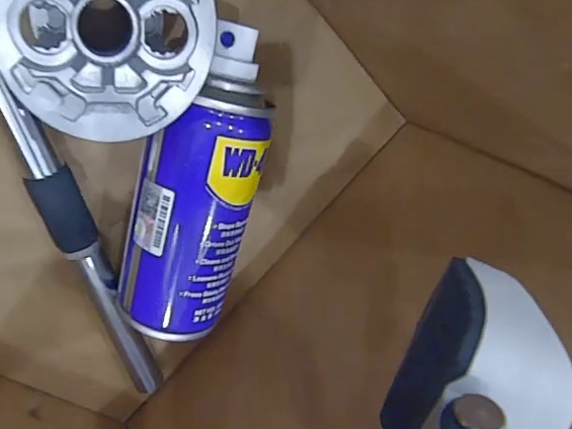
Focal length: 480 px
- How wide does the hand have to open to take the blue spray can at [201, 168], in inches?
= 1.7
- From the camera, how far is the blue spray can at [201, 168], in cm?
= 16.0
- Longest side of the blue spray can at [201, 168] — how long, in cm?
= 11.8
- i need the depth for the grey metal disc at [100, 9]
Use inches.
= 4.8
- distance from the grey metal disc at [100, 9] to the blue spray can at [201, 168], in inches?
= 2.3
